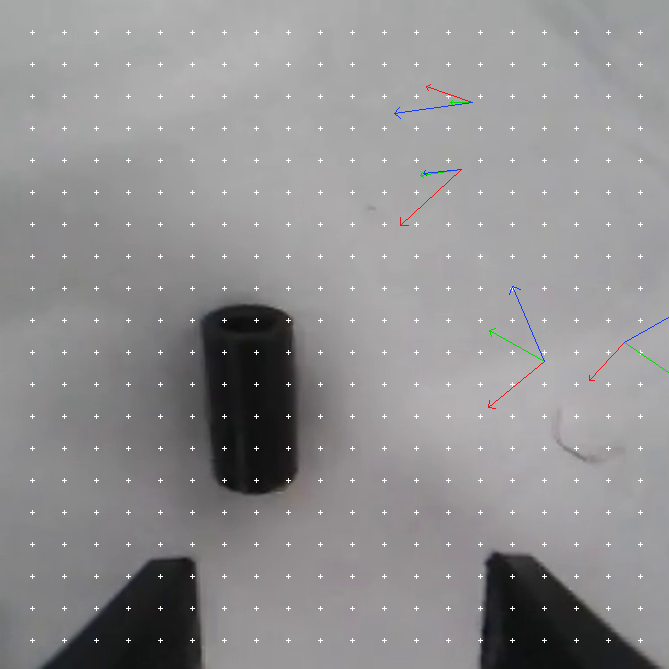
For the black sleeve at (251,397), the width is 2 cm.
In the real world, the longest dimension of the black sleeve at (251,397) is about 4 cm.
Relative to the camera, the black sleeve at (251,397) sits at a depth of 17 cm.
